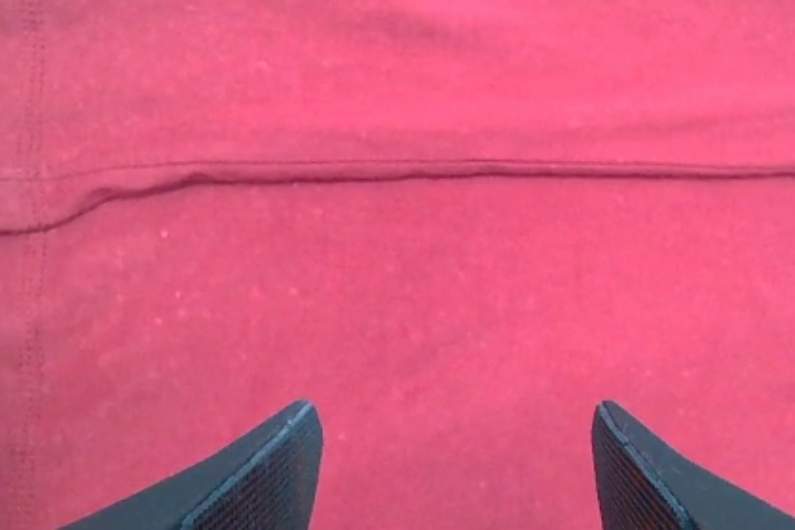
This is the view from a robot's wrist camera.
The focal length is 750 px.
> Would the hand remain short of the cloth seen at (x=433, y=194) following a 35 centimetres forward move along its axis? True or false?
false
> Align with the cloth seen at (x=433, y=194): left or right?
left
